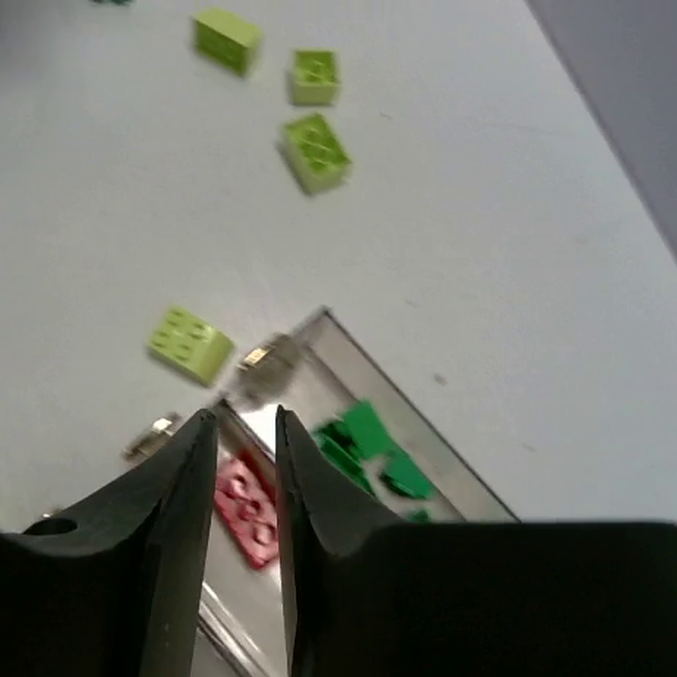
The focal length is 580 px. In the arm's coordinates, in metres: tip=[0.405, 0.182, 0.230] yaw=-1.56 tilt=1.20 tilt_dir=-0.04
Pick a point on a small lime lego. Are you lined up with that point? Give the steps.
Small lime lego: pixel (314, 79)
Where the gripper would land if it went straight down: (219, 490)
Gap right in the image ≈ 0.059 m
Gap up in the image ≈ 0.293 m
Image right, in the arm's axes = (cos(yaw), sin(yaw)) = (cos(-1.56), sin(-1.56)) = (0.011, -1.000)
Image up, in the arm's axes = (-sin(yaw), cos(yaw)) = (1.000, 0.011)
Move = gap right × image right + gap up × image up = 0.059 × (0.011, -1.000) + 0.293 × (1.000, 0.011) = (0.294, -0.056) m
Goal = tip + move = (0.405, 0.182) + (0.294, -0.056) = (0.699, 0.126) m
Distance to move = √(0.294² + (-0.056)²) = 0.299 m
Lined up (within 0.02 m)? 0.299 ≥ 0.02, so no
